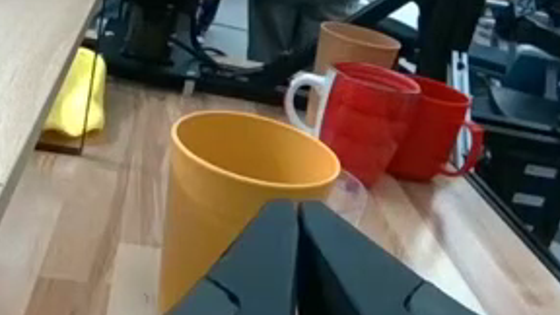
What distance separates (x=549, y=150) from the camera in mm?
866

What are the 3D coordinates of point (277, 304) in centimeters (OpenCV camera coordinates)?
(0.0, 1.6, 6.9)

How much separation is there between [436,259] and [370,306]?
0.463m

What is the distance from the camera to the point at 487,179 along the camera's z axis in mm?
873

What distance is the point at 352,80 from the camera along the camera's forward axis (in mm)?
554

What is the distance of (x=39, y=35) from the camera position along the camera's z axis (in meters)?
0.311

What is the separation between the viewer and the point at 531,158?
86.8cm

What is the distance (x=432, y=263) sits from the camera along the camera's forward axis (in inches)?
20.08

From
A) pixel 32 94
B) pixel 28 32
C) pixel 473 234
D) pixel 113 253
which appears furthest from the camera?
pixel 473 234

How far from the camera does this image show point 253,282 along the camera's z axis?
74 millimetres

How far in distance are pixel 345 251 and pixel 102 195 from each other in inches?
16.45

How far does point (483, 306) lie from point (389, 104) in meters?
0.189

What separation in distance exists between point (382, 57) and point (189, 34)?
25.8cm

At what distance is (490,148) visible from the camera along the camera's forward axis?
2.805 feet

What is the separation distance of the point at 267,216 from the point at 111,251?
13.41 inches

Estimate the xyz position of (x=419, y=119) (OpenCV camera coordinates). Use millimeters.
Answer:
(136, -38, 625)

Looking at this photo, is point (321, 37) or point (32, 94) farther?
point (321, 37)

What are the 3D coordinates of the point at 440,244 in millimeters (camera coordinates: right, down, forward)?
(134, 72, 541)

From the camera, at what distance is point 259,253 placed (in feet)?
0.270

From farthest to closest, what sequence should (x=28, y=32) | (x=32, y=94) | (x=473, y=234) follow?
1. (x=473, y=234)
2. (x=28, y=32)
3. (x=32, y=94)

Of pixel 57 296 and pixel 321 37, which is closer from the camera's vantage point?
pixel 57 296

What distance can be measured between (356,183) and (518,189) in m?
0.394

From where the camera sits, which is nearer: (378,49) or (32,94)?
(32,94)
